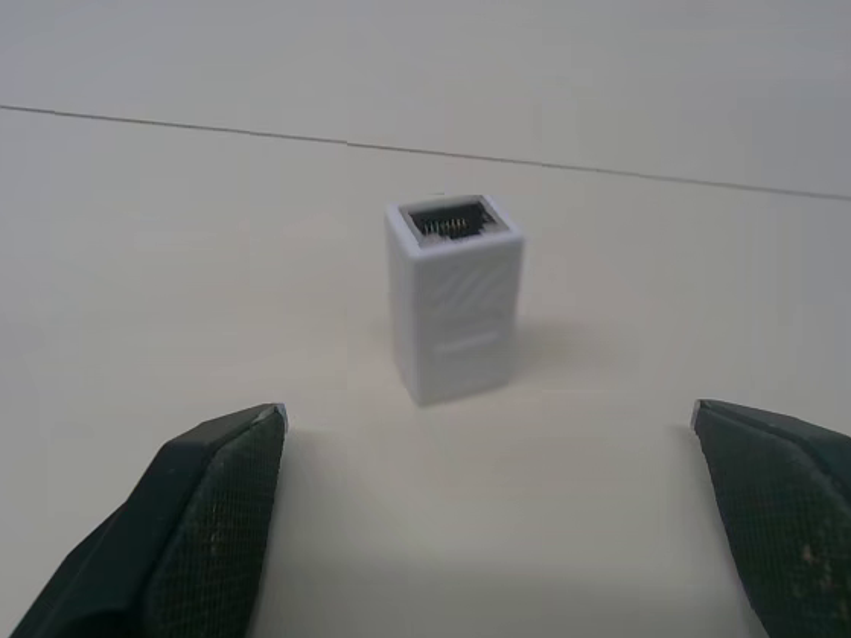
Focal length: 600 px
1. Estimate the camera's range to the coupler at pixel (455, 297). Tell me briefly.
In camera coordinates, the coupler at pixel (455, 297) has a depth of 4.2 inches.
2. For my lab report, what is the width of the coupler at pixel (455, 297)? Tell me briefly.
Width-wise, the coupler at pixel (455, 297) comes in at 0.9 inches.
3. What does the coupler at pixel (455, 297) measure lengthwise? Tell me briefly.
The longest visible dimension of the coupler at pixel (455, 297) is 1.6 inches.
